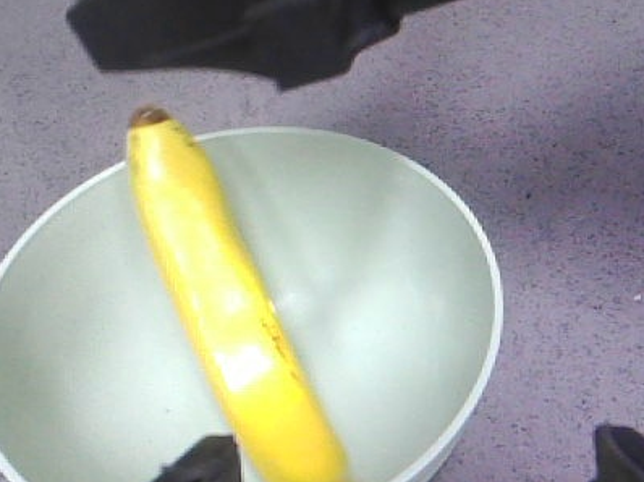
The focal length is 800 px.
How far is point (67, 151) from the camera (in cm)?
49.0
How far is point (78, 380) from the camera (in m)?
0.330
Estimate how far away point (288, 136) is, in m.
0.366
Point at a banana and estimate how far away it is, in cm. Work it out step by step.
Pixel: (267, 398)
Endpoints: (187, 333), (268, 295)
Size in pixels = √((268 - 187)² + (333 - 295)²) = 89 px
True size ≈ 3.4 cm
Distance = focal length × true size / size in pixels = 800 × 3.4 / 89 = 30.6 cm
